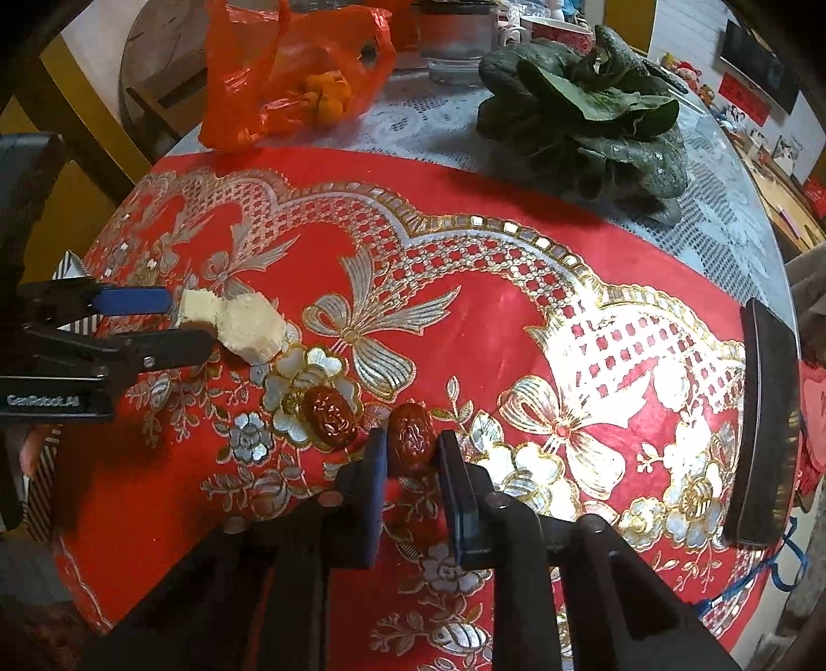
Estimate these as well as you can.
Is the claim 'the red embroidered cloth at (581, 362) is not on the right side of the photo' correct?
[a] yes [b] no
[b] no
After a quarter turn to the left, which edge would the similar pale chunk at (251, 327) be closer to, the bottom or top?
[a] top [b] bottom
[b] bottom
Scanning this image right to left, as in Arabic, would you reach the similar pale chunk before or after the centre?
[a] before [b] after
[b] after
